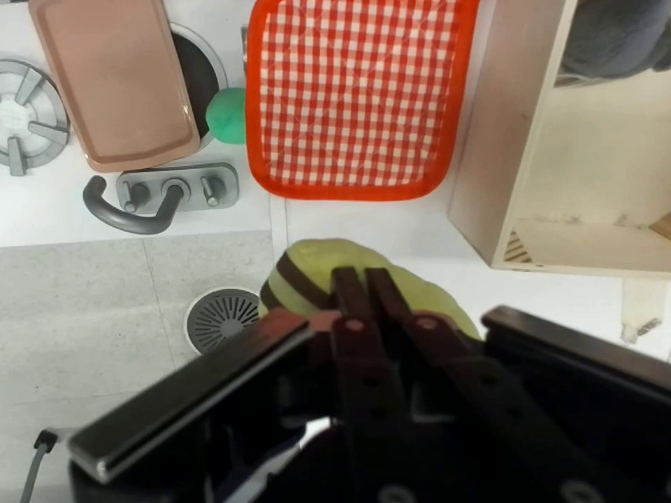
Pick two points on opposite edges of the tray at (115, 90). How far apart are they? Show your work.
Actual size ≈ 14.7 cm
Opposite edges: (60, 92), (177, 59)
Size in the image = √((177 − 60)² + (92 − 59)²) = 122 px
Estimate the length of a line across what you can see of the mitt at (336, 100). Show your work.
Actual size ≈ 10.7 cm
Opposite edges: (246, 100), (462, 100)
Size in the image = 462 − 246 = 216 px
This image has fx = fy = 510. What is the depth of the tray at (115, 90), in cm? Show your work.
Depth = focal length × actual size ÷ size in the image = 510 × 14.7 ÷ 122 = 61.5 cm
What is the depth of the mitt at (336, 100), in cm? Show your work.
Depth = focal length × actual size ÷ size in the image = 510 × 10.7 ÷ 216 = 25.3 cm
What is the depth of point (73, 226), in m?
0.700
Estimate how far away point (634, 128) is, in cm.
26.4
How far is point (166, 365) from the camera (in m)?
1.369
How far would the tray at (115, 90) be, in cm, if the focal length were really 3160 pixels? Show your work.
Depth = focal length × actual size ÷ size in the image = 3160 × 14.7 ÷ 122 = 380.8 cm
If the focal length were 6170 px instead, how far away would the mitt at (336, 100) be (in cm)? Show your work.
Depth = focal length × actual size ÷ size in the image = 6170 × 10.7 ÷ 216 = 305.6 cm
